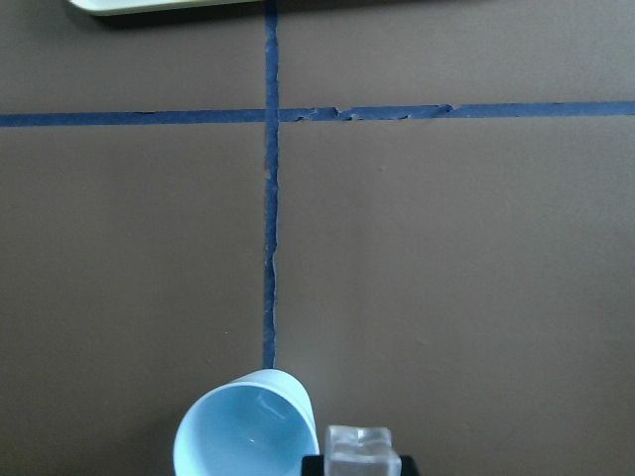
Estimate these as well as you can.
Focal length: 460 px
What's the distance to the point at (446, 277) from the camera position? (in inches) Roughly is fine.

13

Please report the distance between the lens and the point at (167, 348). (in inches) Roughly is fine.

13

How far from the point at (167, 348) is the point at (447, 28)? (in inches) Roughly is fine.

12

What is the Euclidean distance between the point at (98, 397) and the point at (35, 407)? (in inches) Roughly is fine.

2

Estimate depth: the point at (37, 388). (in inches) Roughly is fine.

13

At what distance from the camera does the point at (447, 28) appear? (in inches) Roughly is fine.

13

